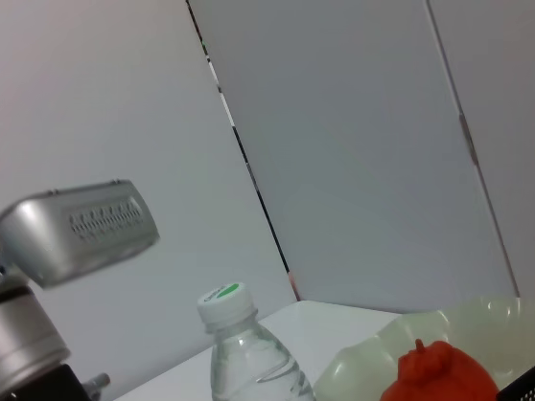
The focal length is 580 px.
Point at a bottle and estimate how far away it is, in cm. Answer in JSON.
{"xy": [258, 383], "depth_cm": 33.2}
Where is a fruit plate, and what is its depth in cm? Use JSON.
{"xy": [488, 321], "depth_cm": 50.1}
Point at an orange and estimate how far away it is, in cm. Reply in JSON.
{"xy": [435, 392], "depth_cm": 40.4}
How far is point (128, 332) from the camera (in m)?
0.814
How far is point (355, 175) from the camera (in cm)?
67.8
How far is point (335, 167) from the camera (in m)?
0.705
